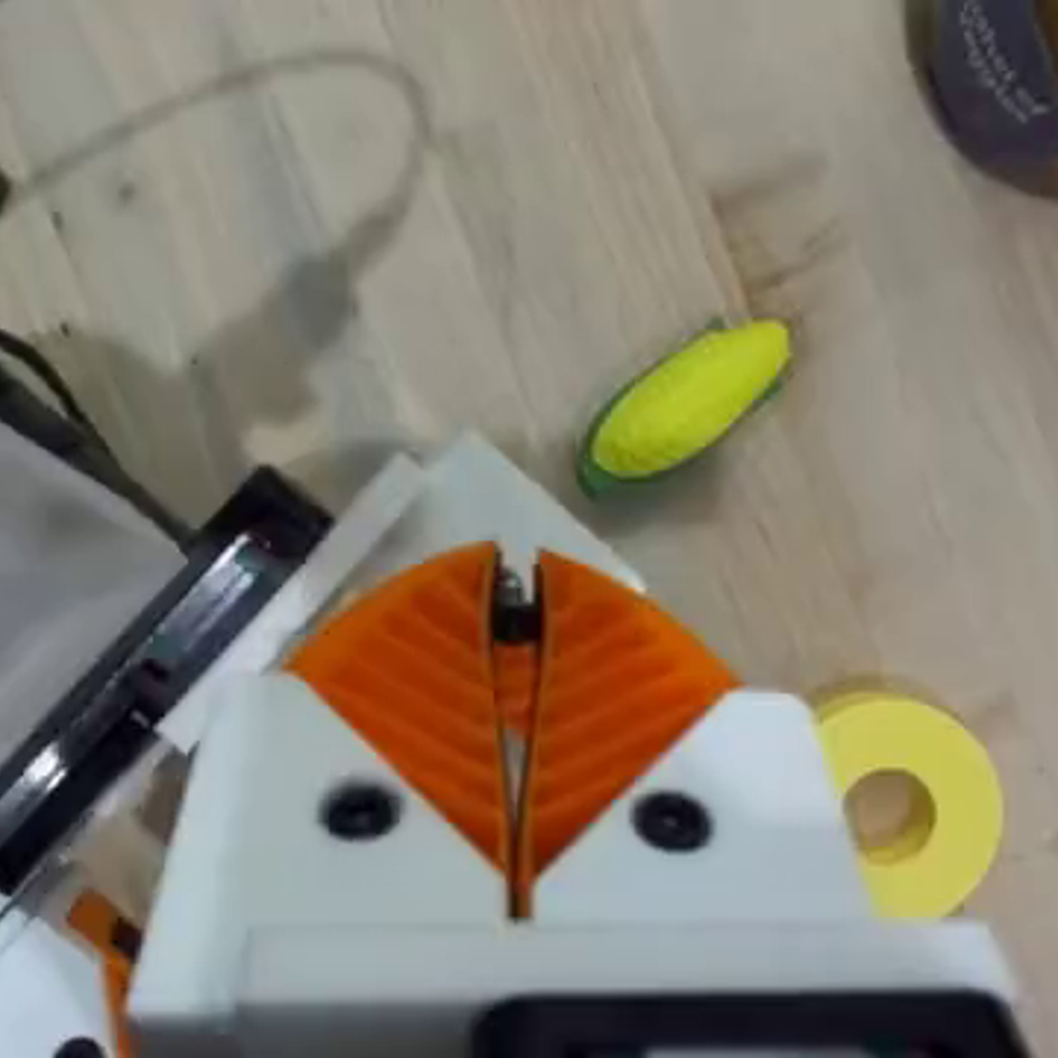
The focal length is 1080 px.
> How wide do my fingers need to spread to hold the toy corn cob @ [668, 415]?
Roughly 3.4 cm
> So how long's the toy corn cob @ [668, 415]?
Roughly 8.7 cm
